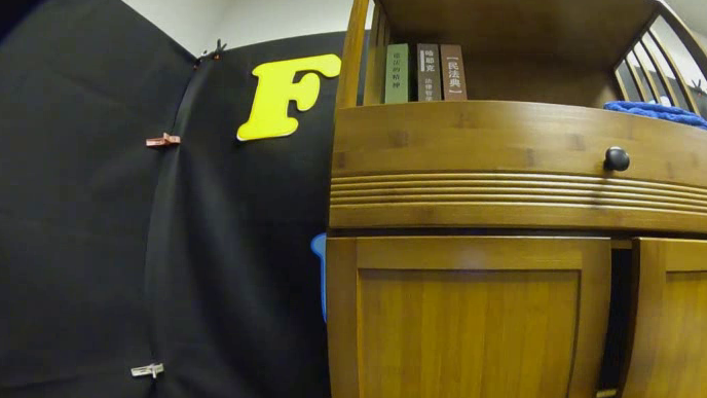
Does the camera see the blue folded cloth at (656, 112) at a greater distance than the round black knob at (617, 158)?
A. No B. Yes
B

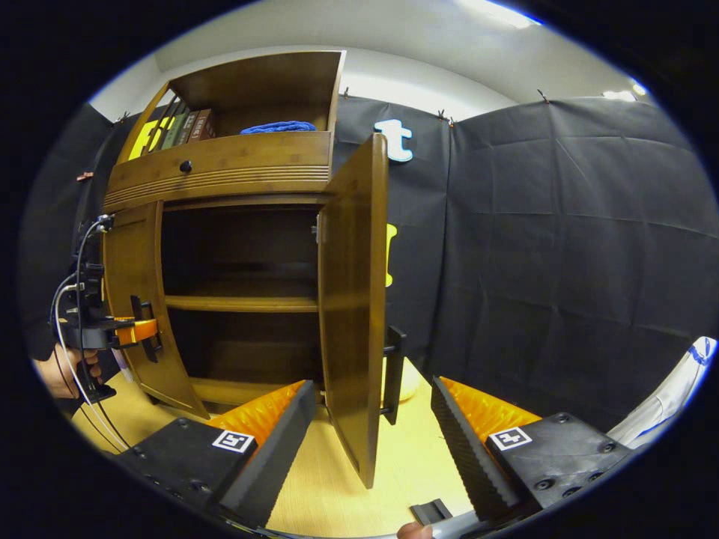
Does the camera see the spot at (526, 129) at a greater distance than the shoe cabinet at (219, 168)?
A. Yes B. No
A

